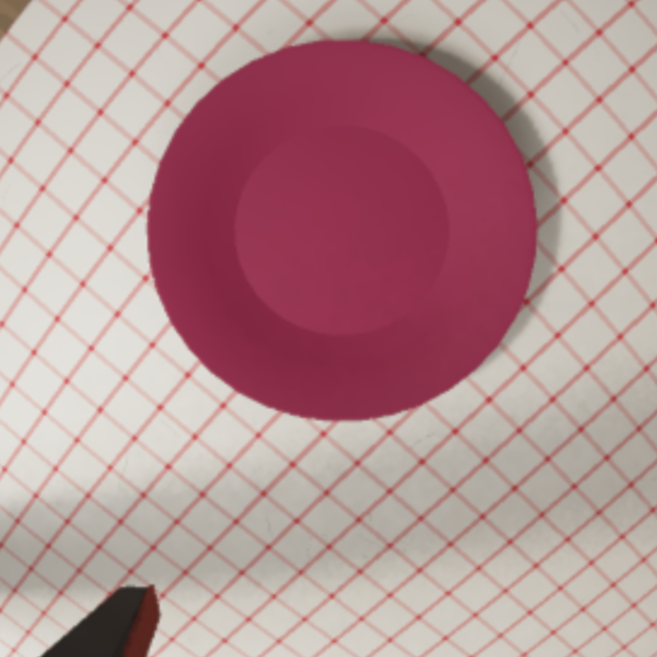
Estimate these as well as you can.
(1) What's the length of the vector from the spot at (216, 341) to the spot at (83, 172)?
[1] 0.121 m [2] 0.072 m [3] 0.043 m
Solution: 1
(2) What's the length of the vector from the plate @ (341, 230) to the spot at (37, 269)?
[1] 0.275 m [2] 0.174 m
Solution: 2
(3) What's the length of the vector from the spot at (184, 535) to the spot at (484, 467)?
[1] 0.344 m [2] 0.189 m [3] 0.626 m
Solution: 2
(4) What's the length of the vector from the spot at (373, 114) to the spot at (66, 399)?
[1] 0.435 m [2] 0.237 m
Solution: 2
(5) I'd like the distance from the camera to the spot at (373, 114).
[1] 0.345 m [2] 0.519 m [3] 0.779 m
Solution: 1
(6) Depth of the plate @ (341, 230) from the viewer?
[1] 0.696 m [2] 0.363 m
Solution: 2
